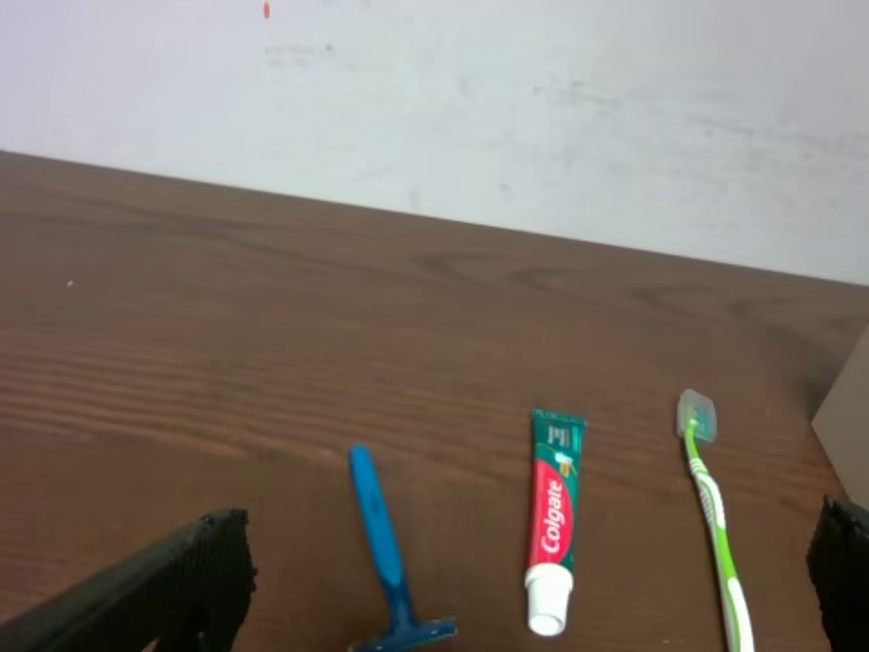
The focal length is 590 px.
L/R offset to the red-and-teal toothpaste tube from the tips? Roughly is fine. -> 2 cm to the right
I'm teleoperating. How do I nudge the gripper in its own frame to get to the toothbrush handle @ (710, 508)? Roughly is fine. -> 10 cm to the right, then 16 cm down, then 18 cm forward
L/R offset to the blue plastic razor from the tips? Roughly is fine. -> 7 cm to the left
